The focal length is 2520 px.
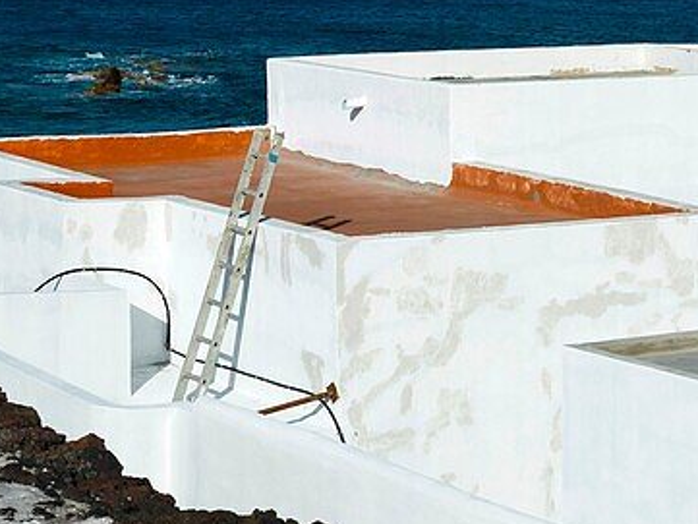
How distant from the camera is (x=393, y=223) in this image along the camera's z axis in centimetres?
1942

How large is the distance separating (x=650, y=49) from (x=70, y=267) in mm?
9437

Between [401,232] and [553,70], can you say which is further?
[553,70]

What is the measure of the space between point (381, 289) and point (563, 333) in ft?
5.36

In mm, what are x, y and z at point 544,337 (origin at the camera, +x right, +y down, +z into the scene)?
(1372, 532, 17994)

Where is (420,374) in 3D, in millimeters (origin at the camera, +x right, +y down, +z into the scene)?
(486, 767, 17369)

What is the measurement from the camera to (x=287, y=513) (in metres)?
13.4

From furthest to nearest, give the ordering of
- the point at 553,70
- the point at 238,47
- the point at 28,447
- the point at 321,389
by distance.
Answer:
the point at 238,47 > the point at 553,70 > the point at 321,389 > the point at 28,447

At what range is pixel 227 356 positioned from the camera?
59.9 ft

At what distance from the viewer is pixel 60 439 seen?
14.1 meters

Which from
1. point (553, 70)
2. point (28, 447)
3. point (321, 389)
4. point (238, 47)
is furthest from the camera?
point (238, 47)

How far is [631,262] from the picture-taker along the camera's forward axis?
724 inches

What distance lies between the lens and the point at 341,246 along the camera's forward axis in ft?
55.4

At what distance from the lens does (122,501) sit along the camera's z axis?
42.6ft

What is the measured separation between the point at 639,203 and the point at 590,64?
7619 mm

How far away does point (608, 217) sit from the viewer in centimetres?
1924

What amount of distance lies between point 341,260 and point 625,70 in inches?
410

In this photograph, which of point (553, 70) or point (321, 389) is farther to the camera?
point (553, 70)

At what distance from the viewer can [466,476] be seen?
1767 centimetres

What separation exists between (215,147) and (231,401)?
666 cm

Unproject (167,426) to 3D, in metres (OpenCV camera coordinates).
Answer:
(-1.03, 0.93, 14.29)

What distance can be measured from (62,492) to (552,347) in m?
5.82
